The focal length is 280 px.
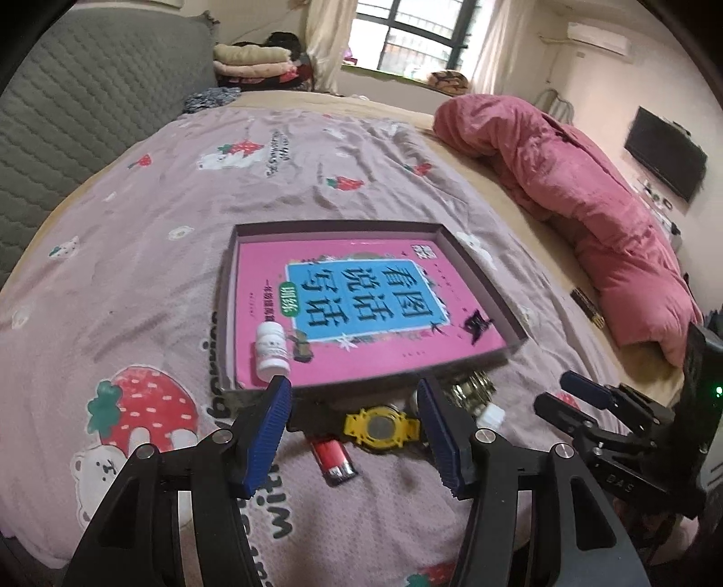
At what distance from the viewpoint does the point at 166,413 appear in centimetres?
18.1

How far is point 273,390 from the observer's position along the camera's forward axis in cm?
10.4

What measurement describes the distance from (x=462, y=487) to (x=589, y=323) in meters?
0.534

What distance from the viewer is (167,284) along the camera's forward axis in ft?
0.858

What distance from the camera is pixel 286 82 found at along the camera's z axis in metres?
1.299

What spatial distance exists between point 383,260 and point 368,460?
247 mm

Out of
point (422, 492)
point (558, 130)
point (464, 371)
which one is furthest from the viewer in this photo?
point (558, 130)

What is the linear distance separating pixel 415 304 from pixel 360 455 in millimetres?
179

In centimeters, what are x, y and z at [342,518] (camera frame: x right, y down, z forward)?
(-1.1, 15.7, 16.8)

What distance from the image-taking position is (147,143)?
0.482 m

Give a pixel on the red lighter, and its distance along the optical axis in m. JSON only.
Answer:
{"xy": [332, 460], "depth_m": 0.195}

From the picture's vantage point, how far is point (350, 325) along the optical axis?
10.95 inches

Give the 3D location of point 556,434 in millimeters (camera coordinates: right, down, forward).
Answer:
(227, 142, 234)

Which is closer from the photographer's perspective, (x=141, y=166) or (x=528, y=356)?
(x=528, y=356)

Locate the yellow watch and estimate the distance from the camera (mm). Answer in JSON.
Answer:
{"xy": [382, 427], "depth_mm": 219}

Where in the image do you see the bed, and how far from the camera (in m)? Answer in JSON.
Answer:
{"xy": [136, 271], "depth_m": 0.261}

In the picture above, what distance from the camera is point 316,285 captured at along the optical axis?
30.9cm

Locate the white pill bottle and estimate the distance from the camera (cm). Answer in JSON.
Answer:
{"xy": [271, 350], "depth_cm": 21.2}

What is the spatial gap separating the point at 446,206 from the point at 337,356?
0.425 metres

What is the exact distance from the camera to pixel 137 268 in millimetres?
264

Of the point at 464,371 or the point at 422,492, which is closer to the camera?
the point at 422,492
